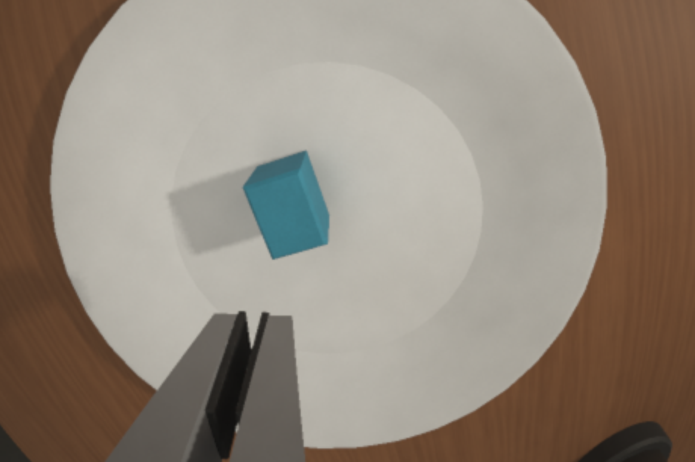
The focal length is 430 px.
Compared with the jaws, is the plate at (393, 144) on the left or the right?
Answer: Right.
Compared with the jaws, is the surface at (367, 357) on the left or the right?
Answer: Right.
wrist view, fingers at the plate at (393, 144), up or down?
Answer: Up.
